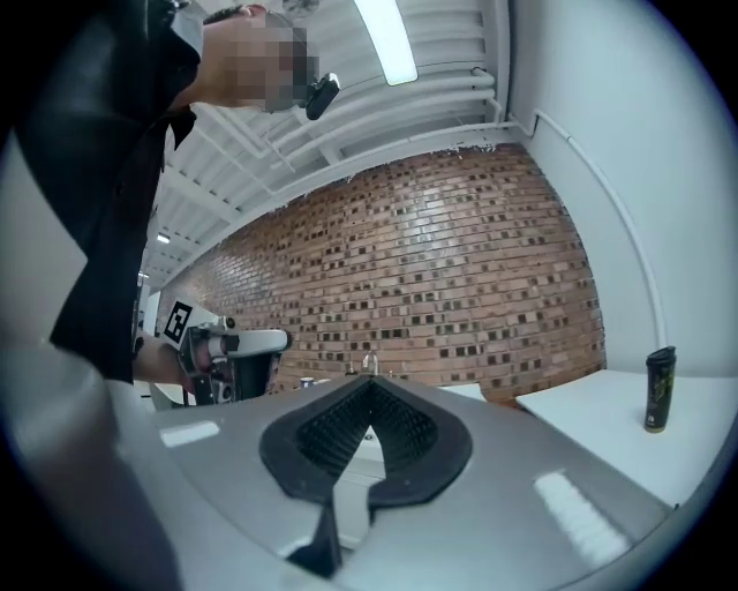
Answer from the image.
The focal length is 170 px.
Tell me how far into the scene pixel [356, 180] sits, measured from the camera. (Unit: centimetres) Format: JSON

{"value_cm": 131.3}

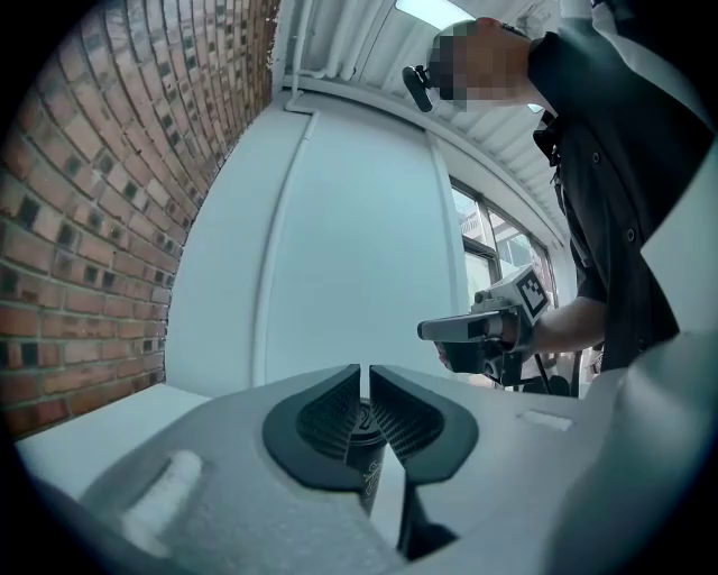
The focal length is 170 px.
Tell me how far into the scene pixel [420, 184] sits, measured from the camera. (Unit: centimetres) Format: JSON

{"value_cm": 93.2}

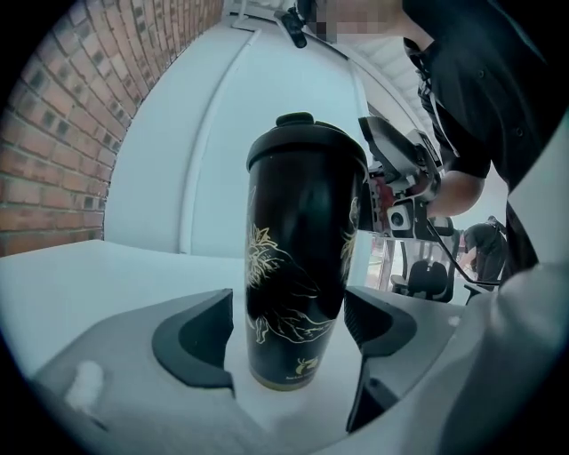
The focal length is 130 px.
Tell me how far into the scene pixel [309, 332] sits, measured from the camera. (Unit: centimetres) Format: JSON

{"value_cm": 8.4}

